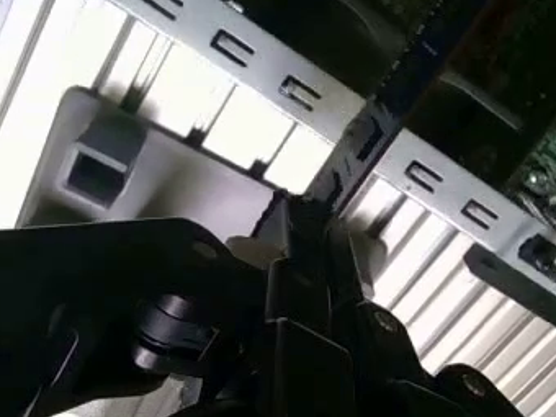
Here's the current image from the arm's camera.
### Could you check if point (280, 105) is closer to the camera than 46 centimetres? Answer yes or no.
yes

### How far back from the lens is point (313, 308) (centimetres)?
That's 11.0 centimetres.

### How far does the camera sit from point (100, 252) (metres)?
Maybe 0.097 metres.

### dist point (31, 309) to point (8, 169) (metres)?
My estimate is 0.324 metres.

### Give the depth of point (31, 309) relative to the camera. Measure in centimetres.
Its depth is about 7.9 centimetres.

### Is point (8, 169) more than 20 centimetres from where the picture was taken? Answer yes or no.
yes

